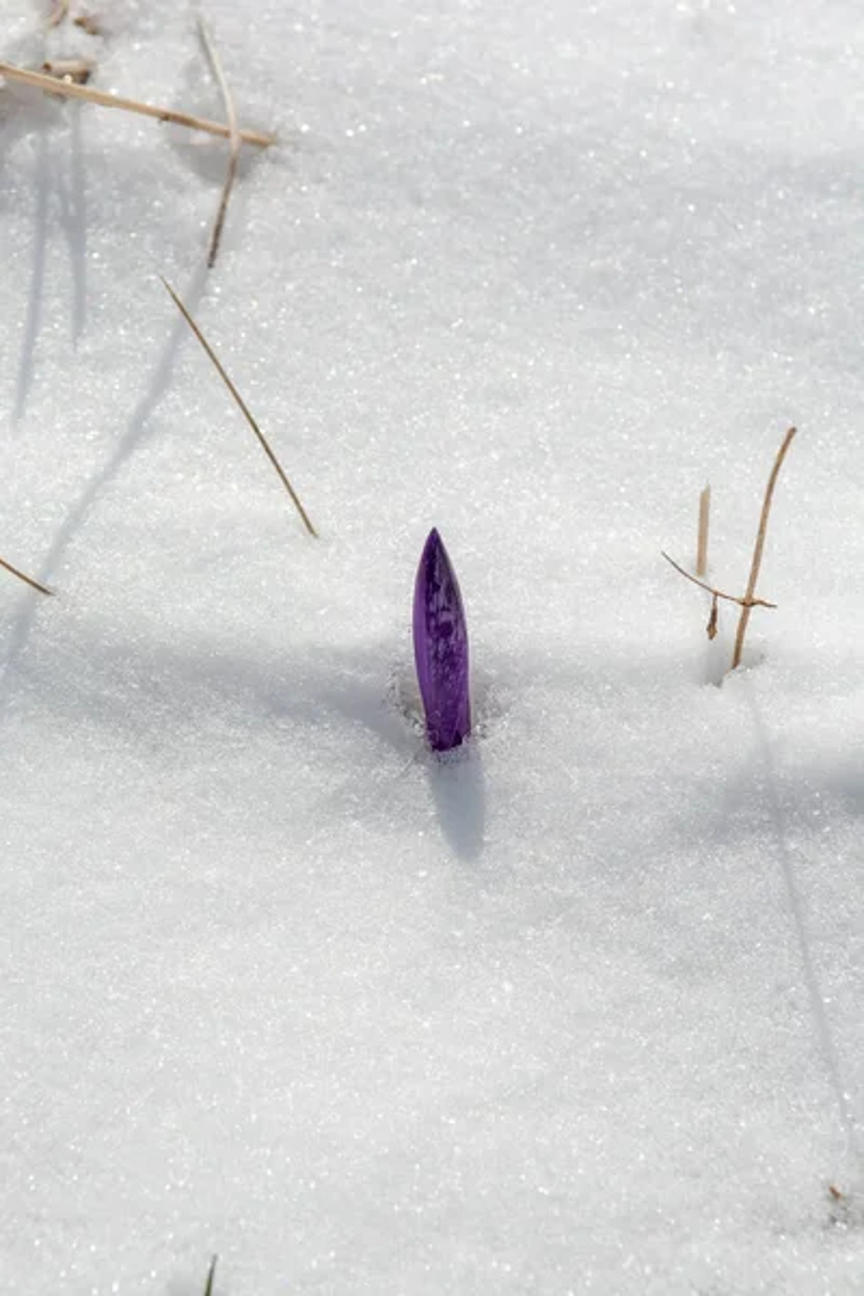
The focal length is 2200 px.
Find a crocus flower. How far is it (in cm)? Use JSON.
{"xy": [441, 649], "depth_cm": 36.3}
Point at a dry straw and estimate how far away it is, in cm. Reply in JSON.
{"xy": [243, 409], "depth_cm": 38.4}
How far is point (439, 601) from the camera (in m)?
0.356
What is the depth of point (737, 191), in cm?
42.5
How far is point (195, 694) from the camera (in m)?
0.386
